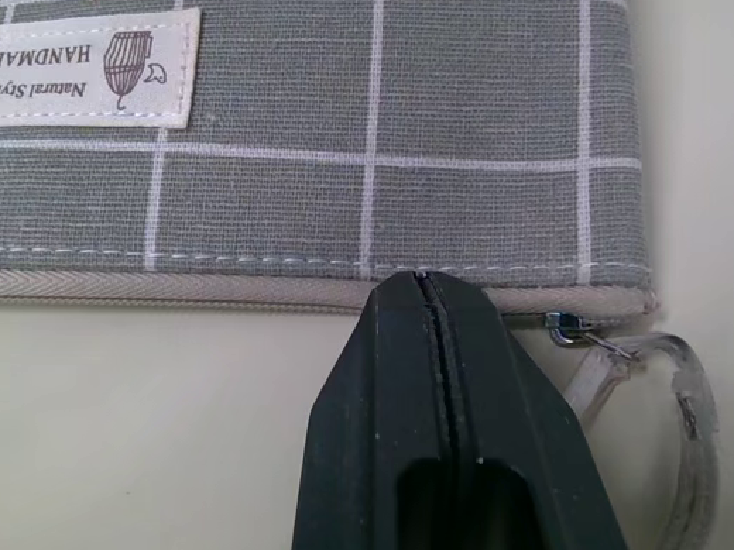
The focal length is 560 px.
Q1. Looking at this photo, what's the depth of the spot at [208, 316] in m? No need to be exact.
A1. Approx. 0.12m

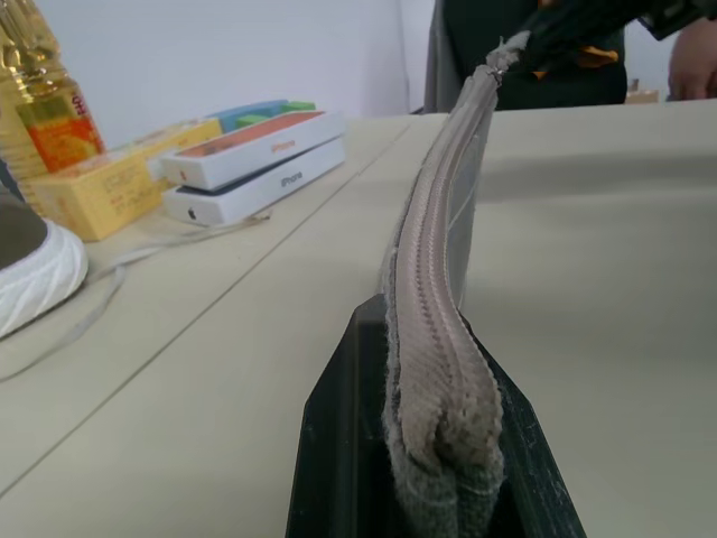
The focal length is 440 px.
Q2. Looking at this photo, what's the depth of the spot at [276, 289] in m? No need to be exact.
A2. Approx. 0.29m

